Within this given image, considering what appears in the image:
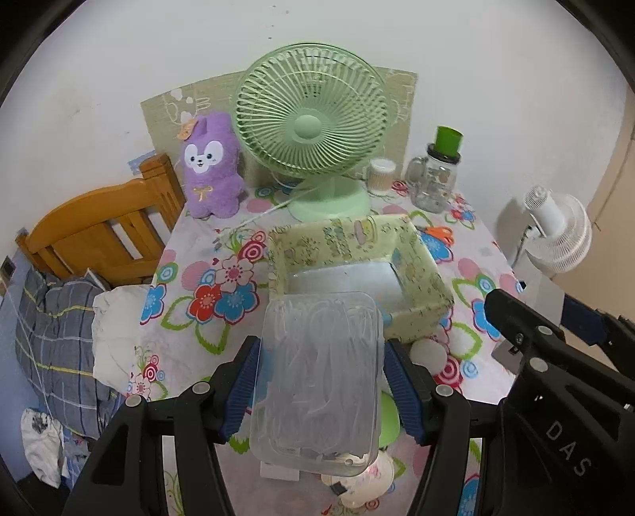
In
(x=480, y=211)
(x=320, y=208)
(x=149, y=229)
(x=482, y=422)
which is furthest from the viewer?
(x=480, y=211)

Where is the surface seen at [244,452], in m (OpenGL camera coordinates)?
(-0.092, -0.211, -0.229)

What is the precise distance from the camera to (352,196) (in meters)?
0.478

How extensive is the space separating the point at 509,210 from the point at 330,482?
95.7 cm

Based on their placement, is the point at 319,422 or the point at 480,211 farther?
the point at 480,211

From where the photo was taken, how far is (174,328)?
0.329 m

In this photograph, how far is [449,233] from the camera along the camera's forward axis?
446 mm

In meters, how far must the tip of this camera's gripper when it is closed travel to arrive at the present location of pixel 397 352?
0.048

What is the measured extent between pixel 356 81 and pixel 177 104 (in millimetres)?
396

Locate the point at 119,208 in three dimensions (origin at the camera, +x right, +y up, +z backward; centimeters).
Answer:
(-54.7, 18.9, -47.6)

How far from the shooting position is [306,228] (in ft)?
1.030

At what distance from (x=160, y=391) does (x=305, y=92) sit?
0.436 meters

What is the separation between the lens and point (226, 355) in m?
0.308

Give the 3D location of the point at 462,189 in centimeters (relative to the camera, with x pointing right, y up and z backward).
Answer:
(42.8, 26.4, -60.9)

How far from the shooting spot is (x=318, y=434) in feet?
0.286

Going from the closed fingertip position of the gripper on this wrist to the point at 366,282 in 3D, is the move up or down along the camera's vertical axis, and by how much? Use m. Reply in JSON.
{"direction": "up", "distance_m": 0.027}

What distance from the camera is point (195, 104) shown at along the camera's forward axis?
363 millimetres

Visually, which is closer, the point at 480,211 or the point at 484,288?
the point at 484,288

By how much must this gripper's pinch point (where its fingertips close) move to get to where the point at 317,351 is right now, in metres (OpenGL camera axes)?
(-0.001, 0.002, 0.026)

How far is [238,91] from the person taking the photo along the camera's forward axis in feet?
0.774

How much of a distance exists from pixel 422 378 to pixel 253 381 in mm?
68

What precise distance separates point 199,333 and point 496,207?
3.036 ft

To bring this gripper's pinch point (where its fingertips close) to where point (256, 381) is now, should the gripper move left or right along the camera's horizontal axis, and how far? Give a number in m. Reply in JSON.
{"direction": "left", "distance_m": 0.030}

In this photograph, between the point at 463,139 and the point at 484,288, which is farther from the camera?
the point at 463,139

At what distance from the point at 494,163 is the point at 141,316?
942 millimetres

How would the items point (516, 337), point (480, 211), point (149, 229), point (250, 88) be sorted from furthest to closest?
point (480, 211), point (149, 229), point (250, 88), point (516, 337)

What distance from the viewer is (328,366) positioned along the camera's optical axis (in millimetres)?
100
